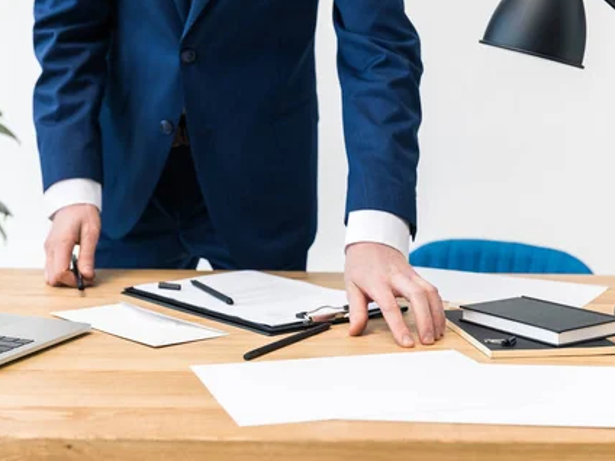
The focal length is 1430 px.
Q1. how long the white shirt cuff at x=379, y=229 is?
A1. about 0.08 m

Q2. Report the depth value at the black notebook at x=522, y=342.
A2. about 1.60 m

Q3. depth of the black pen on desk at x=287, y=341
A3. about 1.62 m

